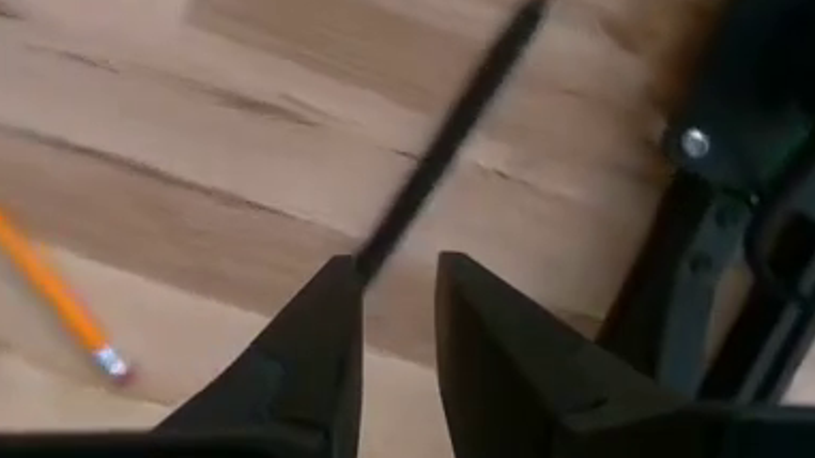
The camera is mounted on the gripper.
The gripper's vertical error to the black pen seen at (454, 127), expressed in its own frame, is 1.1 in down.
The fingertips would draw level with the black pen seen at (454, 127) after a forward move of 6.3 in.
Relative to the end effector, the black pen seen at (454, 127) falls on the right.
